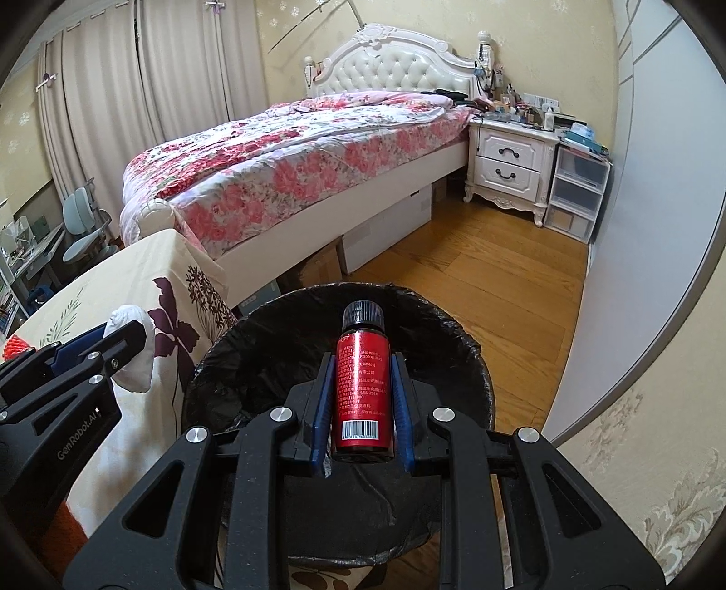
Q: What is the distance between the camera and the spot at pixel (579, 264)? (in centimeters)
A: 113.5
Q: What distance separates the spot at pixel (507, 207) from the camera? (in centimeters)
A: 149.5
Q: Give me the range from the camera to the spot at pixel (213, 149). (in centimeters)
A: 79.7
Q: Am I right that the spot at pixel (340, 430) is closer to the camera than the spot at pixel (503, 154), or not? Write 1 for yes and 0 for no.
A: 1
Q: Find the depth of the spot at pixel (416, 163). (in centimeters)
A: 116.8
